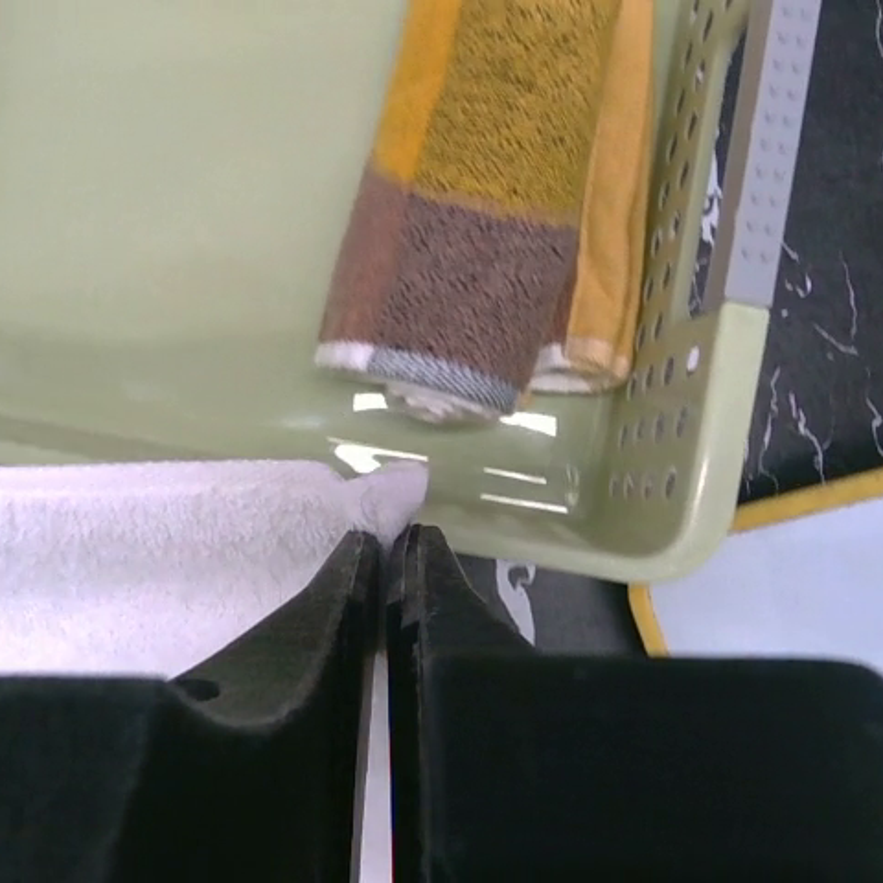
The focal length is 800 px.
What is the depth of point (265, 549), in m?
0.15
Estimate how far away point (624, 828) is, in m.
0.03
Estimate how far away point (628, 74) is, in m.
0.23
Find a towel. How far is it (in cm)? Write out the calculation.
Position in the image: (451, 284)
Edges: (368, 167), (577, 224)
Span in the image = sqrt((577 - 368)^2 + (224 - 167)^2) = 217 px
Actual span: about 5.7 cm
Depth = focal length * actual span / span in the image = 800 * 5.7 / 217 = 21.0 cm
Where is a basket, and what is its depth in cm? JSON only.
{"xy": [0, 210], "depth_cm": 25.9}
